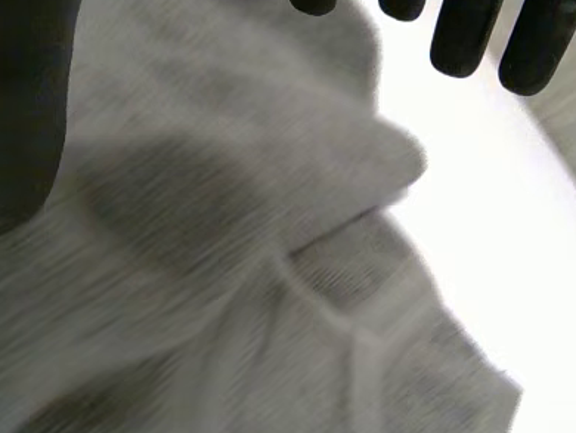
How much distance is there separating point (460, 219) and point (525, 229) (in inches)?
3.66

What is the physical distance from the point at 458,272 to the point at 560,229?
0.653 feet

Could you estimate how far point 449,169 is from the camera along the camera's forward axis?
1.592ft

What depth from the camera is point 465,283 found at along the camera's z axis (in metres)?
0.420

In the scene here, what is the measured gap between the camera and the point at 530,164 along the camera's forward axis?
1.959 ft

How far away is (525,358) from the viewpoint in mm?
421

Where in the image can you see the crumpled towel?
[240, 287]

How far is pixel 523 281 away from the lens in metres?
0.467

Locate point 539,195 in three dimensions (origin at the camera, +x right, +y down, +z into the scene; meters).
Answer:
(0.249, -0.021, 0.566)

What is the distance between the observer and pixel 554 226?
1.801ft

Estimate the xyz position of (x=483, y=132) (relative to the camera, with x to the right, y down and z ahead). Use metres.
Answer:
(0.193, -0.083, 0.563)

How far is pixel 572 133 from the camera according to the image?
0.659 meters

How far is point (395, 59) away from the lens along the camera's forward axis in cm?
52.5
